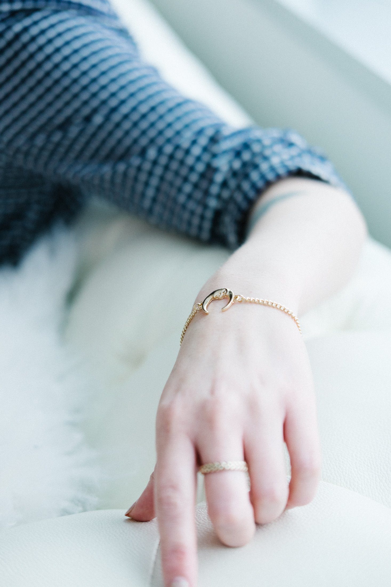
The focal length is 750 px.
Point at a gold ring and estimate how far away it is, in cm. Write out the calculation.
Pixel: (223, 467)
Opposite edges: (198, 469), (247, 465)
Size in pixels = sqrt((247 - 198)^2 + (469 - 465)^2) = 49 px
True size: about 2.0 cm
Depth = focal length * true size / size in pixels = 750 * 2.0 / 49 = 30.6 cm
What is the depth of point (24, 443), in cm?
40.8
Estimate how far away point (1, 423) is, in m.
0.416
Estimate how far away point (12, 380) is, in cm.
45.0
